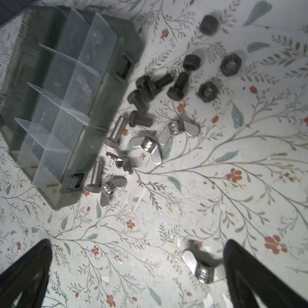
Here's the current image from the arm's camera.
Operator: Please tell me the depth of the lone winged nut at pixel (200, 263) as seen from the camera.
Robot: 0.215 m
Operator: How far back from the lens is pixel (184, 67)?
Robot: 0.237 m
Operator: I'd like the distance from the camera to pixel (142, 21).
Robot: 0.280 m
Operator: Need the closer of pixel (179, 127) and pixel (124, 228) to the camera.
Robot: pixel (179, 127)
